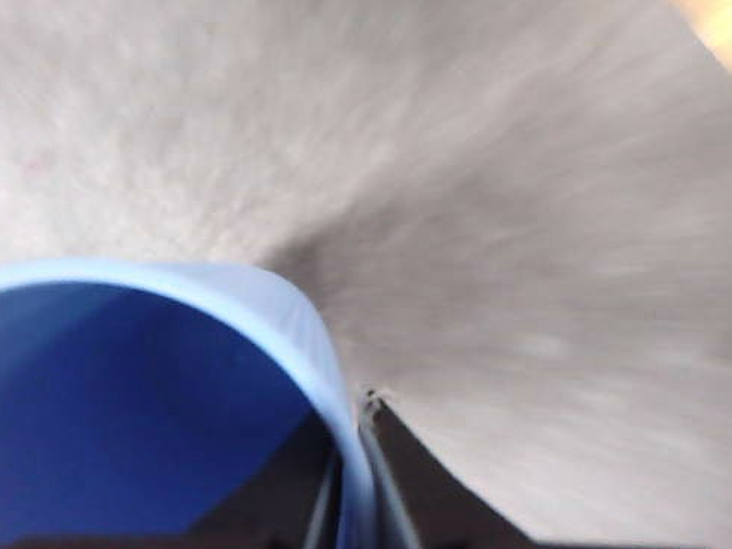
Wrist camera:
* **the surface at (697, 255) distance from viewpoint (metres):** 0.21
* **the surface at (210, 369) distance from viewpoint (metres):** 0.22
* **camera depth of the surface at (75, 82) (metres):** 0.24
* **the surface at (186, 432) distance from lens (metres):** 0.21
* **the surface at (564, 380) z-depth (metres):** 0.21
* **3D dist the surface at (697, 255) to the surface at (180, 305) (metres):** 0.16
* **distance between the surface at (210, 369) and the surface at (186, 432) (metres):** 0.02
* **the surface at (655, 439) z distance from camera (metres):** 0.21
